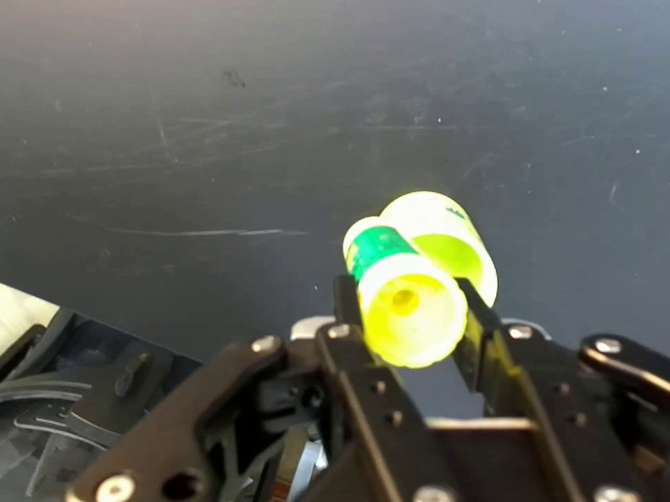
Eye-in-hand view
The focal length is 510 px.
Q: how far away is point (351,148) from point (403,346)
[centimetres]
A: About 28.2 cm apart.
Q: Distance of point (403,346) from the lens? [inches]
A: I'd say 6.5 in.
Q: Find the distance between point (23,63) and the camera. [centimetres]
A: Estimated at 42.2 cm.
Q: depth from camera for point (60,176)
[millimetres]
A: The camera is 457 mm from point (60,176).
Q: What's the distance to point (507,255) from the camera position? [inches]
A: Somewhere near 17.6 in.
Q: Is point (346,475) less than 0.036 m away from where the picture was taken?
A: no
